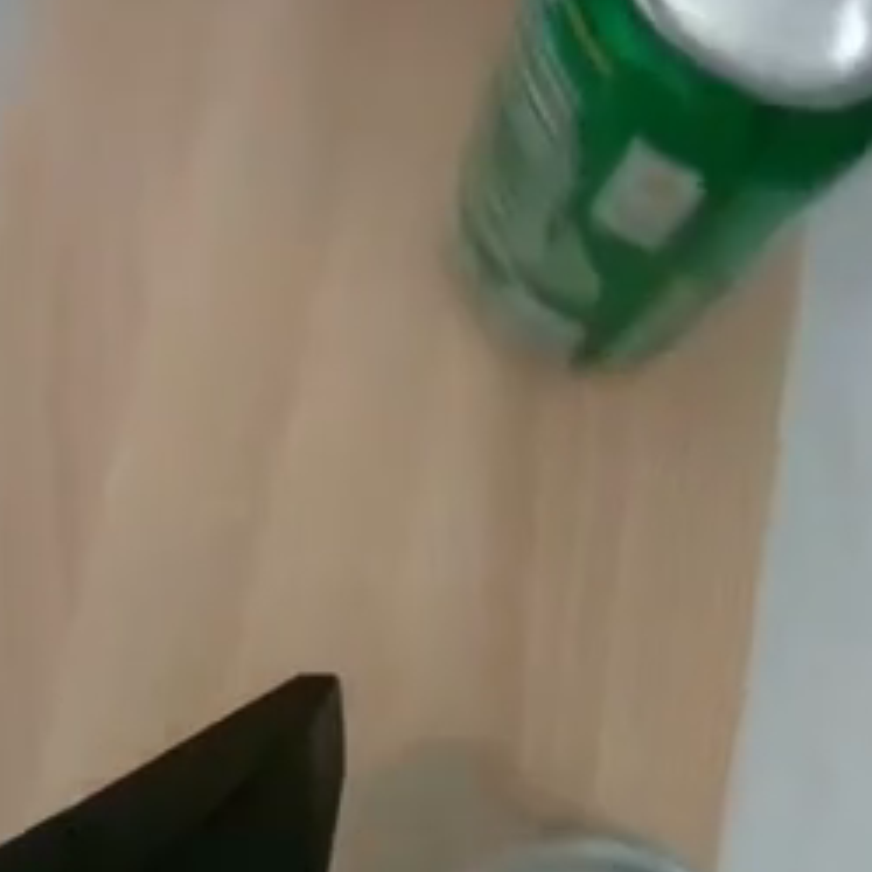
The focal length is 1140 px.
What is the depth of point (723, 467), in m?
0.279
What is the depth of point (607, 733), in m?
0.266
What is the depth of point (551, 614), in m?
0.266
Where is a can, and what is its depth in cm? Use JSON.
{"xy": [712, 71], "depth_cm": 15.3}
